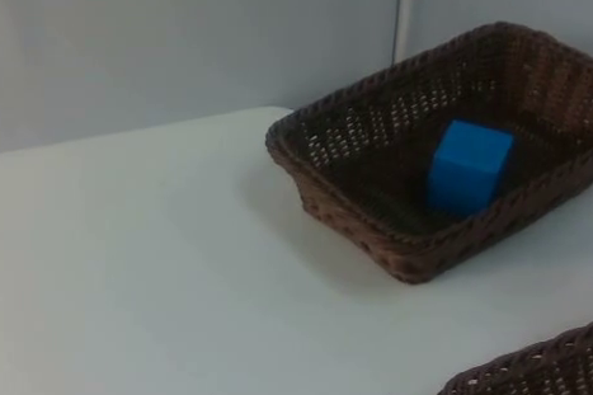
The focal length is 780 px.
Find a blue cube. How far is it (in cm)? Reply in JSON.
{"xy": [471, 153], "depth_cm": 59.6}
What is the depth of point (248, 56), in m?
0.732
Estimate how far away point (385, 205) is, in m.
0.644
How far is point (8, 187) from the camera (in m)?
0.712
